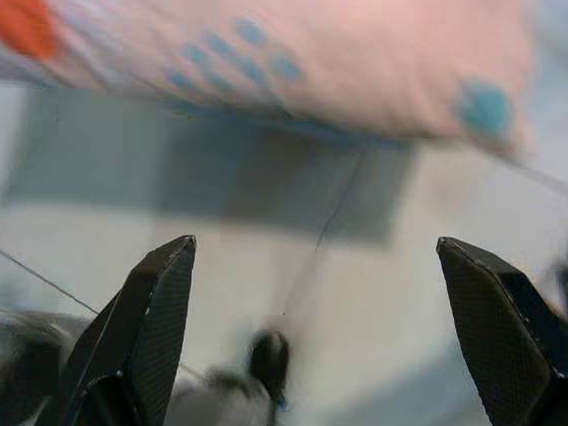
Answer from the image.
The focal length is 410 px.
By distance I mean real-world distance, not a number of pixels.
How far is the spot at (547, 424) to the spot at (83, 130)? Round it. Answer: ~97 centimetres
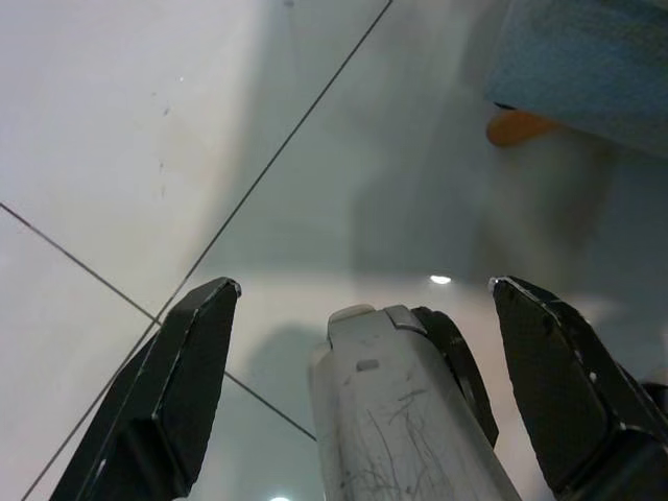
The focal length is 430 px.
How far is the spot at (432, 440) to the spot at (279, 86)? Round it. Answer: ~56 centimetres
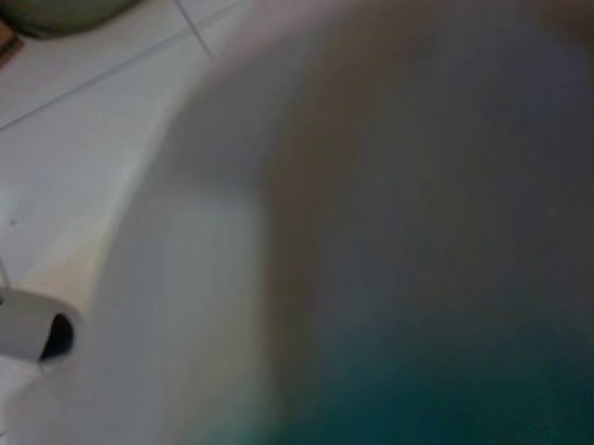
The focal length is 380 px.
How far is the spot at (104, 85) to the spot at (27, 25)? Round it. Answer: ~24 centimetres
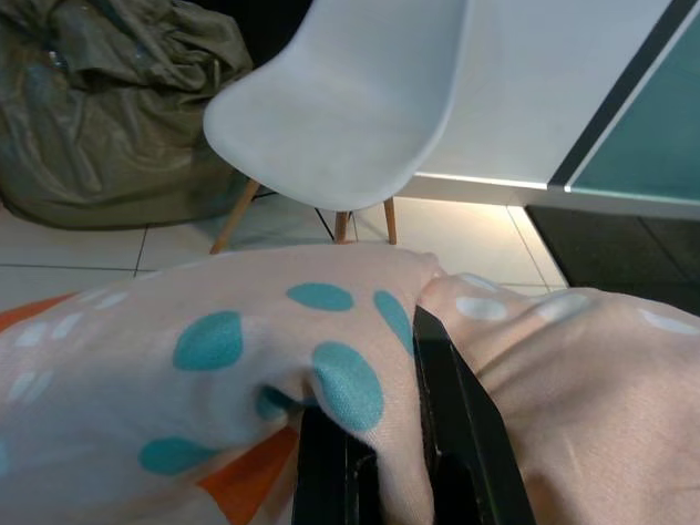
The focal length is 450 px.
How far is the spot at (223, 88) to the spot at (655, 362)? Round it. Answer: ~105 centimetres
